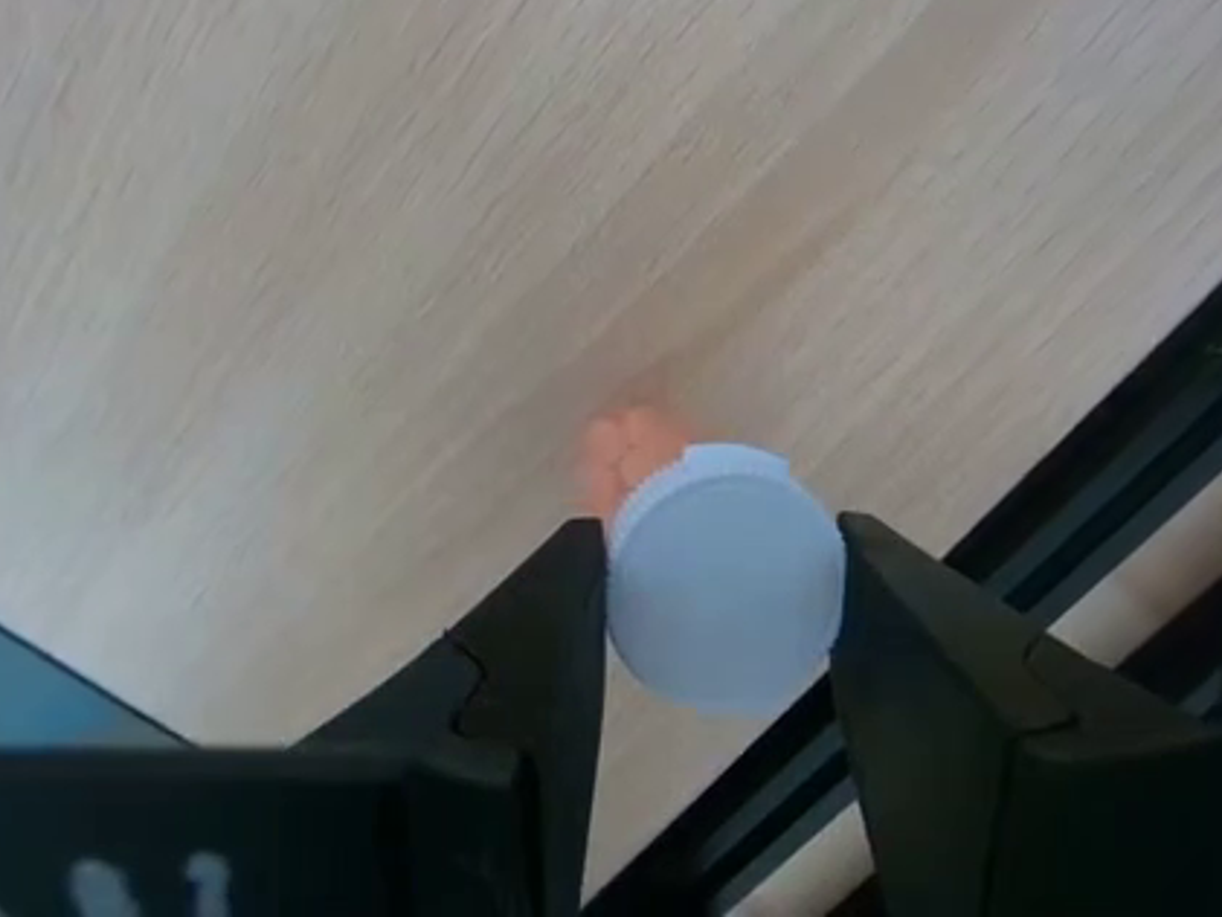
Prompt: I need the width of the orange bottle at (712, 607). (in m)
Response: Roughly 0.024 metres

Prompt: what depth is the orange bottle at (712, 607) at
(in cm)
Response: Roughly 9.9 centimetres

